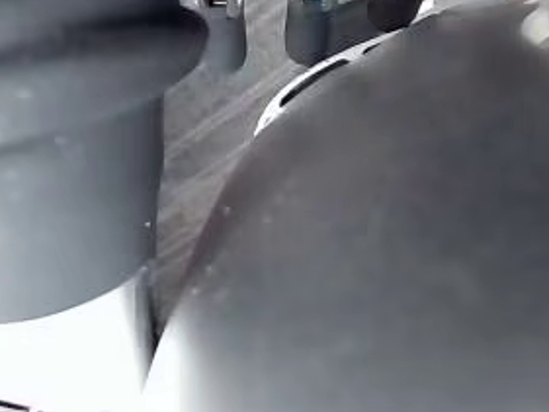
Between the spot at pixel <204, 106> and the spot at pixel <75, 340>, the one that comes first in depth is the spot at pixel <75, 340>.
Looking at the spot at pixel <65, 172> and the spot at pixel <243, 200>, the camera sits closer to the spot at pixel <65, 172>.
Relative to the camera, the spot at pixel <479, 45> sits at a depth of 82 mm.
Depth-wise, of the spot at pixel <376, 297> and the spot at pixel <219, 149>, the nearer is the spot at pixel <376, 297>.
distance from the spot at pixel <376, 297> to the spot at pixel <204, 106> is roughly 570 mm
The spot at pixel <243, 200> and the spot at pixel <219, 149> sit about 537 mm from each other.
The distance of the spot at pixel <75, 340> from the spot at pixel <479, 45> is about 64 mm.
